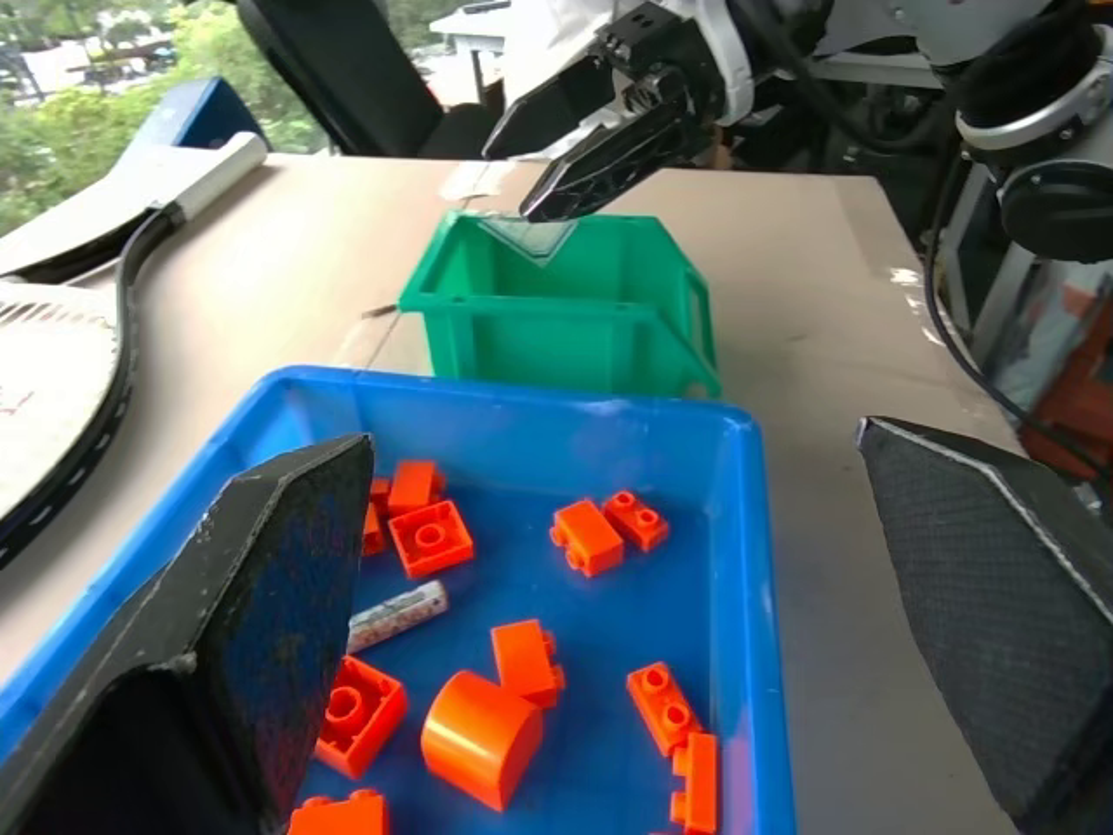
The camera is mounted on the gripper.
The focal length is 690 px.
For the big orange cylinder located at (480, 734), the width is 0.037 m.
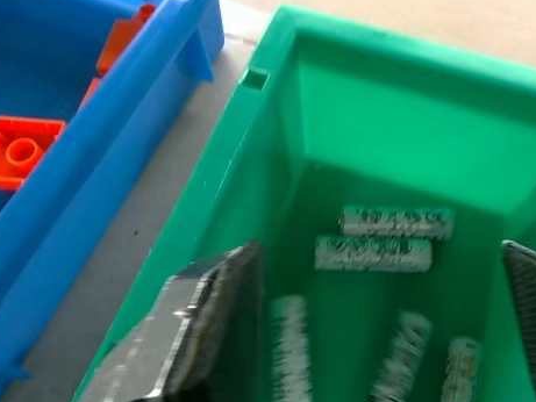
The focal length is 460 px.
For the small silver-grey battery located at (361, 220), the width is 0.012 m.
